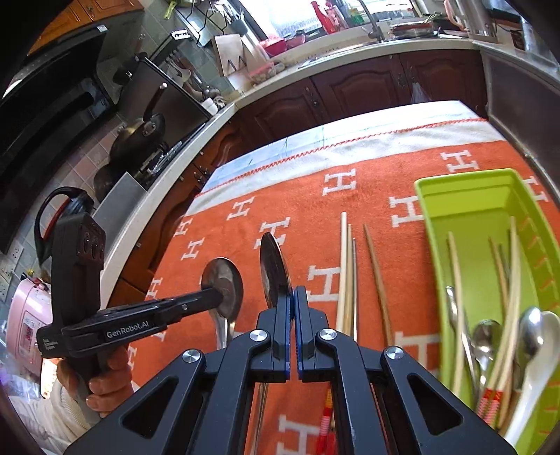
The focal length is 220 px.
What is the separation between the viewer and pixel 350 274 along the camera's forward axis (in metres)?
0.19

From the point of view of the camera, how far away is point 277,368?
0.221 ft

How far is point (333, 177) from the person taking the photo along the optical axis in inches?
11.55

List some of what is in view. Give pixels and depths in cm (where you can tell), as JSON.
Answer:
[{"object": "pink appliance", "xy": [26, 329]}, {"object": "pan", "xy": [140, 137], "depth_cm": 54.4}, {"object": "tray", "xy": [466, 196], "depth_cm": 15.1}]

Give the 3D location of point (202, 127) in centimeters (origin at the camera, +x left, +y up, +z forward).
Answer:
(34.9, 45.3, 72.4)

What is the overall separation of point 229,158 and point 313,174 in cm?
56.0

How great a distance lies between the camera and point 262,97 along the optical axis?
76.1 cm

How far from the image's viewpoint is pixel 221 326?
193 millimetres

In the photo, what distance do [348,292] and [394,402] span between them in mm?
137

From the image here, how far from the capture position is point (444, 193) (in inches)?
6.23

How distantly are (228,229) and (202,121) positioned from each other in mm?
751

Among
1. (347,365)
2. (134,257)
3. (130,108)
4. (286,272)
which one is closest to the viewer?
(347,365)

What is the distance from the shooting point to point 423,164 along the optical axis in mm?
228

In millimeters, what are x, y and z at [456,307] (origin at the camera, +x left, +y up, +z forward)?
(-131, -53, 123)

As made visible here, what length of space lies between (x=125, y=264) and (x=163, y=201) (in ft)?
0.66

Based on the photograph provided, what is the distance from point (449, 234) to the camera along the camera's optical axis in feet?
0.53

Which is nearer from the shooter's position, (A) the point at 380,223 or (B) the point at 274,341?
(B) the point at 274,341

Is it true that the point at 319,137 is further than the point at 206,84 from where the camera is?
No
